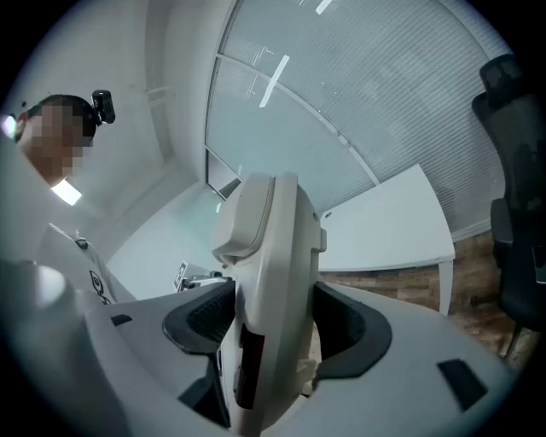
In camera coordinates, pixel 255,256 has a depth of 88 mm.
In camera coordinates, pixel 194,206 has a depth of 2030 mm.
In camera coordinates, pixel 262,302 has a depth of 71 mm.
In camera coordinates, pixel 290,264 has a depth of 77 mm.
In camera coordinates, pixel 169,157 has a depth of 2085 mm.
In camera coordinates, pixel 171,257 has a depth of 1648 mm.
